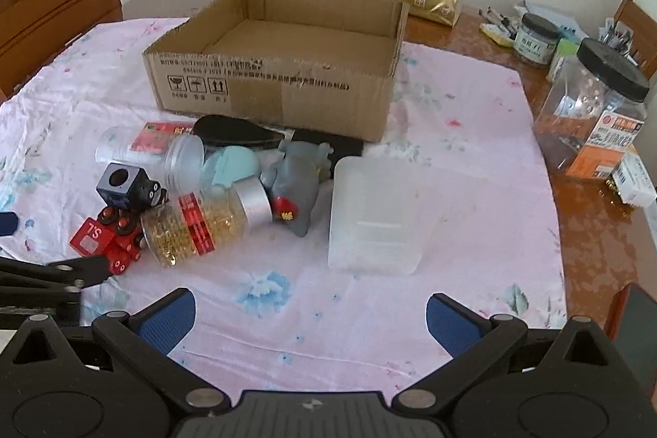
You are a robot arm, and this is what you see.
- Does hugging the right side of the frame give more or less clearance from the bead jar than hugging the left side?
- more
- To put the bead jar at the image centre by sliding the object itself, should it move left or right?
- right
